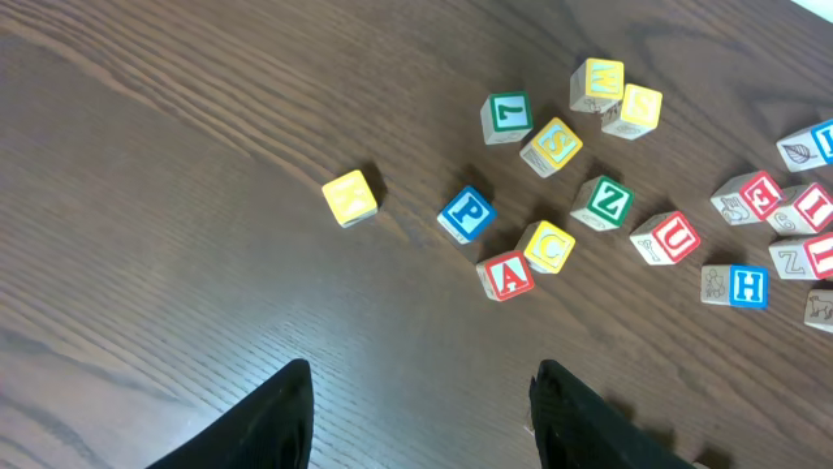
Q1. Give me the width of the yellow block @ (348, 194), please. Measure in centimetres.
A1. 3.0

